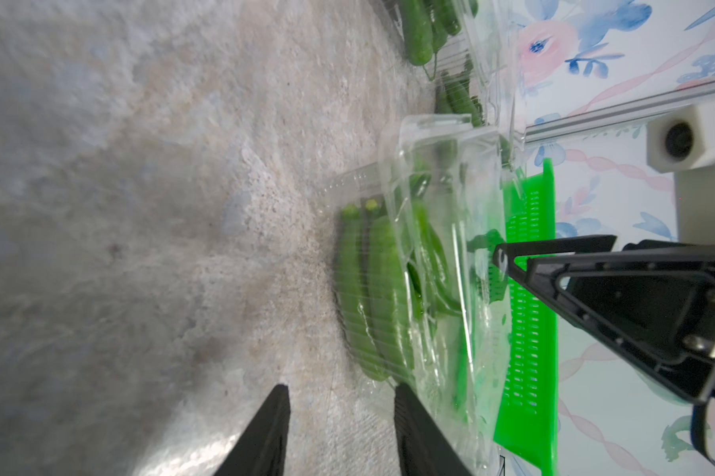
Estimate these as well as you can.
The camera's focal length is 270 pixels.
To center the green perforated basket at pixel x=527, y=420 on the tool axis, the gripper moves 187 millimetres right and 184 millimetres down.
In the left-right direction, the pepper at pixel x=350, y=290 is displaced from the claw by 4 millimetres right.
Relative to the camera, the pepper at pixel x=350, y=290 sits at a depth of 142 millimetres.
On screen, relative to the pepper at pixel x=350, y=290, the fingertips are lower.
